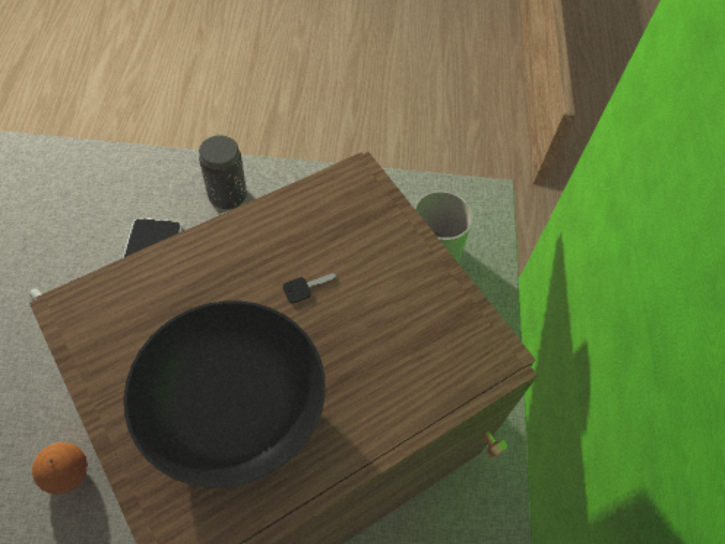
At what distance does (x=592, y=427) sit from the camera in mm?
943

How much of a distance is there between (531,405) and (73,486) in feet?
2.66

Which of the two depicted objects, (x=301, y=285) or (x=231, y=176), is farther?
(x=231, y=176)

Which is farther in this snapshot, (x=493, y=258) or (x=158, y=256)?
(x=493, y=258)

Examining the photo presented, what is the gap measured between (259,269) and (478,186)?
55.9cm

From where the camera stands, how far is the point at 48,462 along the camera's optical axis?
81.2 cm

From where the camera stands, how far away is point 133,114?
2117mm

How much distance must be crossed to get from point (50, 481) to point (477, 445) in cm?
52.3

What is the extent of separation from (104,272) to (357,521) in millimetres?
389

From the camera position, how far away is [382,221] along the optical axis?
75.0cm

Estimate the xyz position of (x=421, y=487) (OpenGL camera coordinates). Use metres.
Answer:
(0.075, -0.272, -0.834)

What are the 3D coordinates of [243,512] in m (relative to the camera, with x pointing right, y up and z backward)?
(-0.104, -0.211, -0.579)

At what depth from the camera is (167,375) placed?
621mm

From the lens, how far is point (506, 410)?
2.380 ft

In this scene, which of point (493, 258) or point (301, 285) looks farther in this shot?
point (493, 258)

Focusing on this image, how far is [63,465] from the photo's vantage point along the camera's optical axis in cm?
81.4

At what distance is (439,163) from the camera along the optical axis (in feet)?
6.84

